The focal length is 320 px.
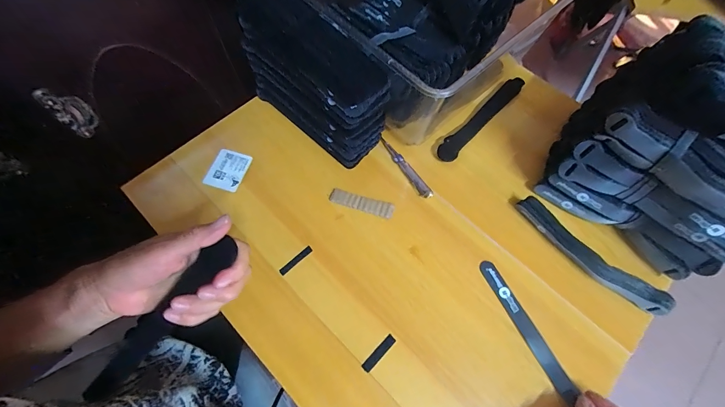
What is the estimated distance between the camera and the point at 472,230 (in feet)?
1.376

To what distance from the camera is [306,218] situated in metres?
0.420

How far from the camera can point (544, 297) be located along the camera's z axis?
391mm

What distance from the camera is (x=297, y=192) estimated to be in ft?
1.422

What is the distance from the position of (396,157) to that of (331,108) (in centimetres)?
12.3

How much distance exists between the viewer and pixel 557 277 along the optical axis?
16.05 inches

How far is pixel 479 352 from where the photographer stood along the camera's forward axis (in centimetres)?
36.6

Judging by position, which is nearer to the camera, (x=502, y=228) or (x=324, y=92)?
(x=324, y=92)

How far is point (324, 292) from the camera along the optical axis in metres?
0.386

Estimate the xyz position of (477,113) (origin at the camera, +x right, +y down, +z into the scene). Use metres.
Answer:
(0.181, -0.142, 0.500)

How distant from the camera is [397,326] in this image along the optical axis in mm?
371

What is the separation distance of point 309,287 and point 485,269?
22.1cm

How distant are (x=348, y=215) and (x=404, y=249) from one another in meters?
0.086

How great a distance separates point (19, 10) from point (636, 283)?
744 millimetres

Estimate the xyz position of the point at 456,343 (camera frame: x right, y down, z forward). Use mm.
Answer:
(109, 163, 367)

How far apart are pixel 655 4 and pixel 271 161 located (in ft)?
3.044

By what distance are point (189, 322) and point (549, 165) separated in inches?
18.10

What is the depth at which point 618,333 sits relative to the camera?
1.230 ft

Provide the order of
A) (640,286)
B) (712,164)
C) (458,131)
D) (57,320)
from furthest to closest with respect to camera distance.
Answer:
(458,131), (640,286), (712,164), (57,320)

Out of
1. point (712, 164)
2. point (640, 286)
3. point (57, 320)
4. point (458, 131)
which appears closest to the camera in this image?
point (57, 320)

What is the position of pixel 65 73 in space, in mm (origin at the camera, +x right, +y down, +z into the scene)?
(-380, -166, 405)

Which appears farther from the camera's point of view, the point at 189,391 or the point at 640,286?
the point at 640,286
